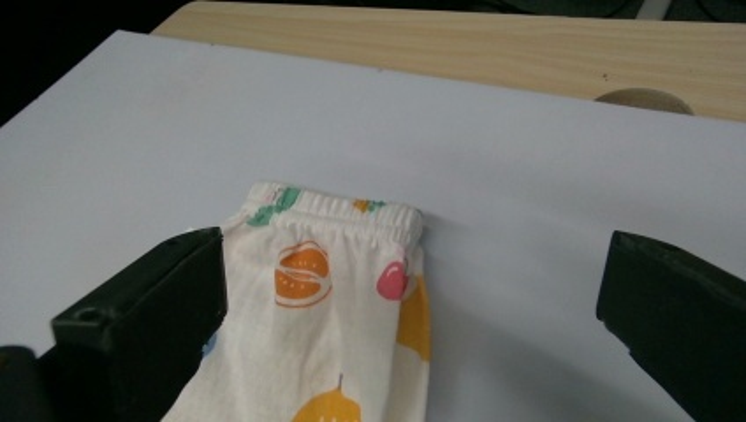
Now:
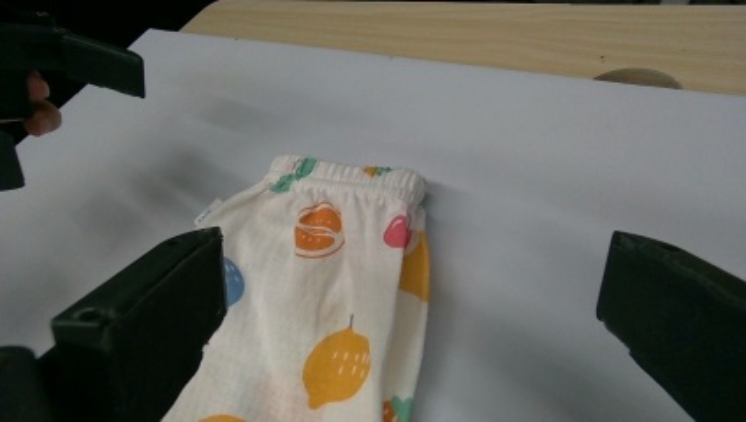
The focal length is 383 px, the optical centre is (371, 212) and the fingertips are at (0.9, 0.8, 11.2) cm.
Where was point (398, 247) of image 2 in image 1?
[394, 299]
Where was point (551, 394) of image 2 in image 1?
out of view
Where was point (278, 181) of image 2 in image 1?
[257, 214]
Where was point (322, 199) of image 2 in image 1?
[307, 238]
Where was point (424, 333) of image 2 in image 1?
[426, 398]
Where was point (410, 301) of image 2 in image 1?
[408, 356]
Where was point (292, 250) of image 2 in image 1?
[272, 296]
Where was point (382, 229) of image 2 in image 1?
[375, 276]
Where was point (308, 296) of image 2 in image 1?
[290, 352]
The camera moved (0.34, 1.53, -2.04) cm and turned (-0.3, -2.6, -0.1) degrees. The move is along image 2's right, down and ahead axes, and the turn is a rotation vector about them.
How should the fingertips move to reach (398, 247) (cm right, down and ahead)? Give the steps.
In image 1: (394, 299)
Lens distortion: small
Corrected for the turn = (394, 299) rotated by (0.3, 2.6, 0.1) degrees = (411, 297)
Shift in y = 297 - 247 = 50 px
Pixels from centre = 297 - 212 = 85 px
Depth = (focal length * move down - pixels from centre * move ahead) / shift = (383 * 1.53 - 85 * (-2.04)) / 50 = (585.99 - (-173.4)) / 50 = 759.39 / 50 = 15.2 cm
Right of the camera = (x - centre x) * depth / focal length = (398 - 371) * 15.2 / 383 = 1.1 cm
Down from the camera = (y - centre y) * depth / focal length = (247 - 212) * 15.2 / 383 = 1.4 cm
Offset = (right, down, depth) - fingertips = (1.1, 1.4, 15.2) - (0.9, 0.8, 11.2) = (0.2, 0.6, 4.0) cm
Would the fingertips close on that exact spot? no
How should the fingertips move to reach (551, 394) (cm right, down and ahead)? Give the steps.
In image 1: out of view, so can't triangulate
Depth: about 12.9 cm
Right of the camera = (x - centre x) * depth / focal length = (551 - 371) * 12.9 / 383 = 6.1 cm
Down from the camera = (y - centre y) * depth / focal length = (394 - 212) * 12.9 / 383 = 6.1 cm
Offset = (right, down, depth) - fingertips = (6.1, 6.1, 12.9) - (0.9, 0.8, 11.2) = (5.2, 5.3, 1.7) cm
Would the fingertips close on that exact spot? no
